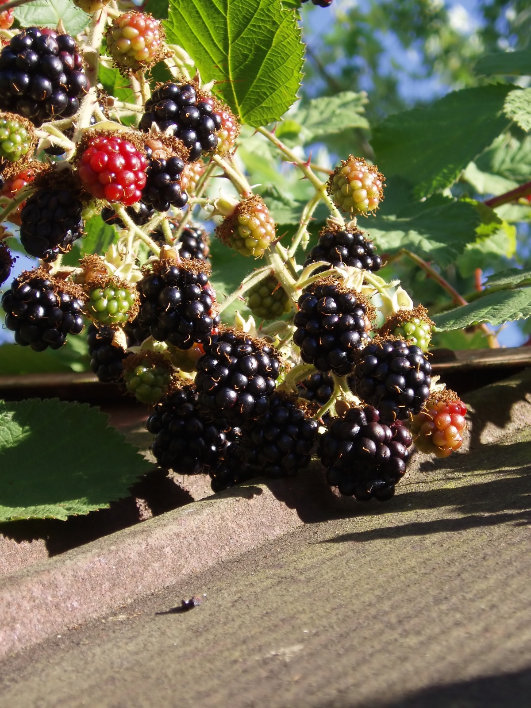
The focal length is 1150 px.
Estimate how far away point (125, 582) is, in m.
0.227
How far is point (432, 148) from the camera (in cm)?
43.1
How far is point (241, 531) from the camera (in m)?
0.248
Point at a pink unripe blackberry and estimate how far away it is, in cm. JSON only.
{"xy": [356, 186], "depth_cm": 28.9}
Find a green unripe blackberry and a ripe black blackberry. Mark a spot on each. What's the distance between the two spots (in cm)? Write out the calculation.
Green unripe blackberry: pixel (110, 304), depth ≈ 26.1 cm
Ripe black blackberry: pixel (332, 325), depth ≈ 25.5 cm
Offset across the image ≈ 5.0 cm
Depth offset = 26.1 − 25.5 = 0.6 cm
Distance = √(offset across the image² + depth offset²) = √(5.0² + 0.6²) = 5.0 cm
